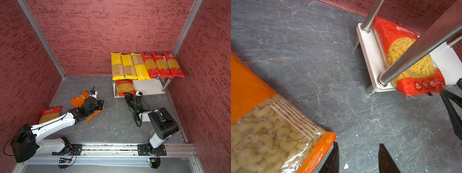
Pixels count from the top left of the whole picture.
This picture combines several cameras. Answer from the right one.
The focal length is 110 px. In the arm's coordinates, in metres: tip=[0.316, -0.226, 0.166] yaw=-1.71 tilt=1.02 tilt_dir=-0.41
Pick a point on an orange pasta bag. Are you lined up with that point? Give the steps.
Orange pasta bag: at (234, 108)
Going straight down, the gripper lands at: (326, 152)
Gap right in the image ≈ -0.142 m
Gap up in the image ≈ 0.053 m
Image right, in the arm's axes = (cos(yaw), sin(yaw)) = (cos(-1.71), sin(-1.71)) = (-0.139, -0.990)
Image up, in the arm's axes = (-sin(yaw), cos(yaw)) = (0.990, -0.139)
Move = gap right × image right + gap up × image up = -0.142 × (-0.139, -0.990) + 0.053 × (0.990, -0.139) = (0.072, 0.133) m
New position = tip + move = (0.316, -0.226) + (0.072, 0.133) = (0.388, -0.093) m
Distance to move = √(0.072² + 0.133²) = 0.151 m
Lined up (within 0.02 m)? 0.151 ≥ 0.02, so no
